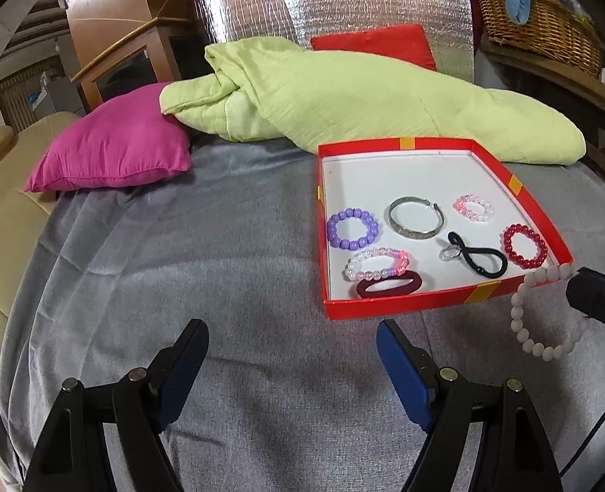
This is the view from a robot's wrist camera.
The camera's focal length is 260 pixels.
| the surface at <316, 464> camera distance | 5 inches |
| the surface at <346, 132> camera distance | 14 inches |
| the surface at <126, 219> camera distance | 16 inches |
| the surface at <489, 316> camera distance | 6 inches |
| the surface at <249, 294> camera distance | 9 inches |
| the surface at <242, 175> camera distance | 17 inches |
